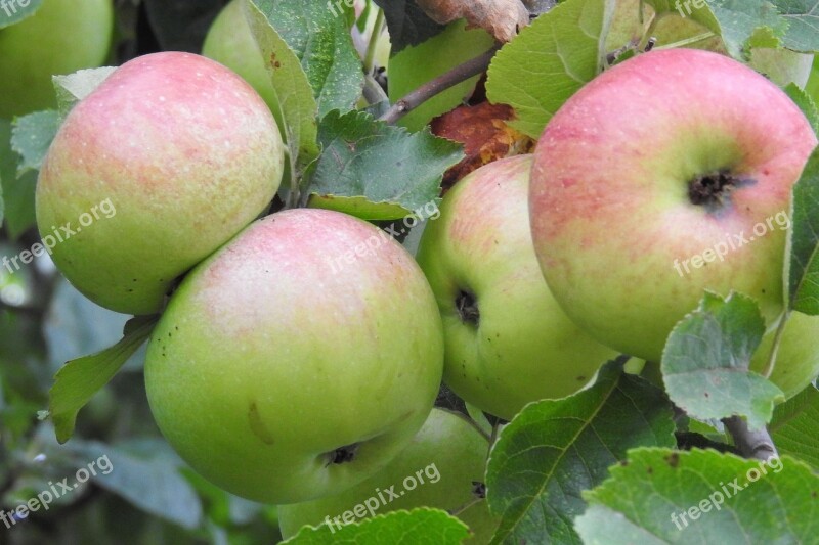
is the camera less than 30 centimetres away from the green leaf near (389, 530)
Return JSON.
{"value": false}
